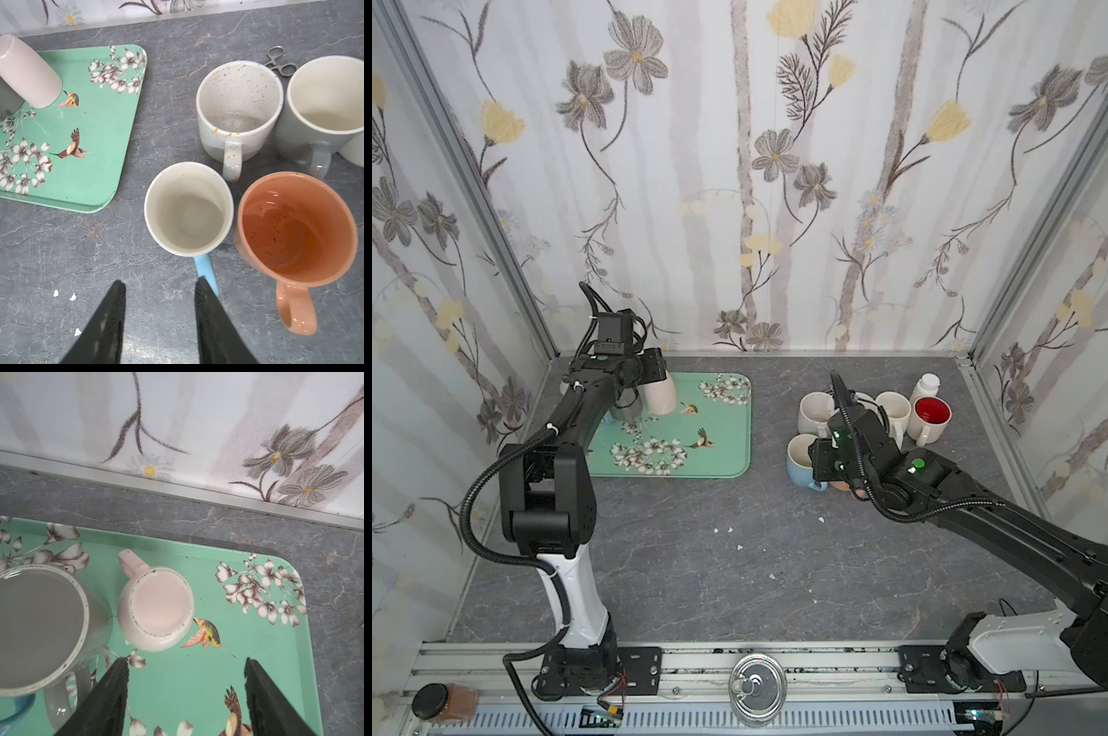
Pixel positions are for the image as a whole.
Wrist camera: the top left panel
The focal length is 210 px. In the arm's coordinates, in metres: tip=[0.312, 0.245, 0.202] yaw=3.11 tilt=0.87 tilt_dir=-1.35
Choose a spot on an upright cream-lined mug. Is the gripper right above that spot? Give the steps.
Upright cream-lined mug: pixel (188, 217)
Going straight down, the gripper lands at: (197, 271)
Error right in the image ≈ -0.008 m
Error up in the image ≈ 0.066 m
Image right, in the arm's axes = (cos(yaw), sin(yaw)) = (cos(3.11), sin(3.11)) = (-1.000, 0.032)
Image up, in the arm's axes = (-sin(yaw), cos(yaw)) = (-0.032, -1.000)
Move = error right * image right + error up * image up = -0.008 * (-1.000, 0.032) + 0.066 * (-0.032, -1.000) = (0.006, -0.066) m
New position = tip + move = (0.312, 0.245) + (0.006, -0.066) = (0.318, 0.179) m
Length of the move = sqrt(0.006^2 + (-0.066)^2) = 0.066 m
Lined up (within 0.02 m)? 0.066 >= 0.02, so no
